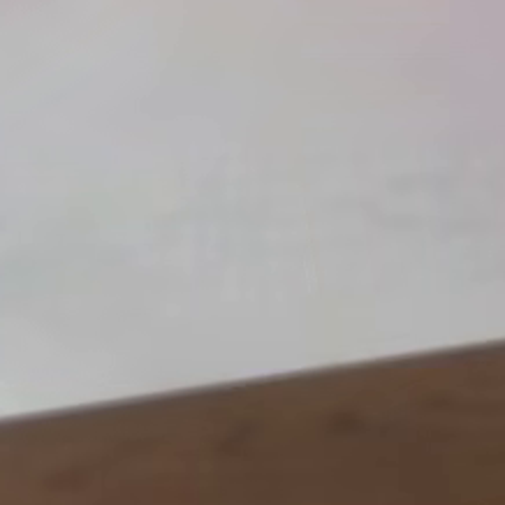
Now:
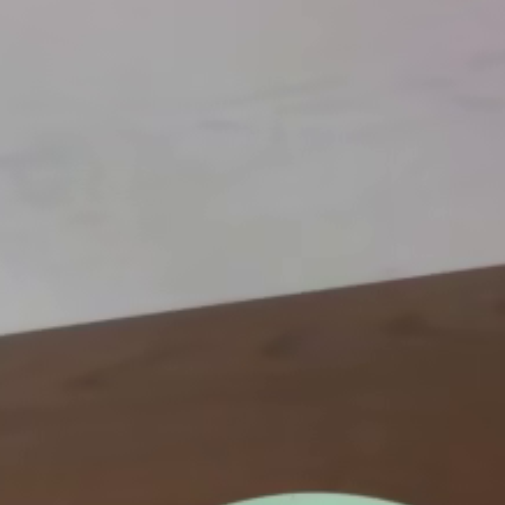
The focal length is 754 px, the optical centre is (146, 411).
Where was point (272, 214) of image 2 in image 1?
[225, 312]
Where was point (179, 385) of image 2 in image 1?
[147, 484]
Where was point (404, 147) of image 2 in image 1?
[342, 253]
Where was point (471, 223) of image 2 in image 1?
[404, 316]
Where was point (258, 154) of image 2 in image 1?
[211, 261]
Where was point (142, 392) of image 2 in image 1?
[114, 491]
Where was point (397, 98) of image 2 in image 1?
[334, 213]
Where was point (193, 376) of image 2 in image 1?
[159, 473]
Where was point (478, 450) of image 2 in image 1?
out of view
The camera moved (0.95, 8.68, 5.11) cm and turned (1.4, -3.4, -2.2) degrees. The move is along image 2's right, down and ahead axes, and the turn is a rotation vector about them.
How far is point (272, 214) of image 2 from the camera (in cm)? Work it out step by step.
Match in image 1: (225, 312)
Lens distortion: small
Corrected for the turn = (225, 312) rotated by (-1.4, 3.4, 2.2) degrees = (274, 334)
Parallax in y = 334 - 214 = 120 px
Pixels from centre = 334 - 411 = -77 px
Depth = (focal length * move down - pixels from centre * move ahead) / parallax = (754 * 8.68 - (-77) * 5.11) / 120 = (6544.72 - (-393.47)) / 120 = 6938.19 / 120 = 57.8 cm
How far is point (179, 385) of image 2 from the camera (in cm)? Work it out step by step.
Match in image 1: (147, 484)
Lens distortion: small
Corrected for the turn = (147, 484) rotated by (-1.4, 3.4, 2.2) degrees = (189, 504)
Parallax in y = 504 - 385 = 119 px
Pixels from centre = 504 - 411 = 93 px
Depth = (focal length * move down - pixels from centre * move ahead) / parallax = (754 * 8.68 - 93 * 5.11) / 119 = (6544.72 - 475.23) / 119 = 6069.49 / 119 = 51.0 cm
